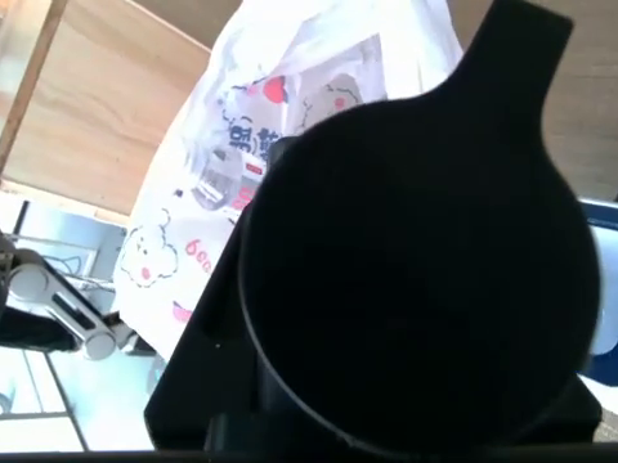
In camera coordinates, the spot at 153,194 has a depth of 0.376 meters.
The spot at 57,162 has a depth from the camera of 0.606 meters.
From the viewpoint of this photo, the spot at 170,264 is 0.389 meters away.
The distance between the lens and the spot at 95,189 is 0.651 meters.
The actual distance between the spot at 57,162 and the spot at 153,194 is close to 0.333 meters.
The straight-line distance between the spot at 95,189 and the spot at 170,264 is 0.348 meters.
Between the spot at 178,236 and the spot at 81,88, the one more in the foreground is the spot at 178,236.
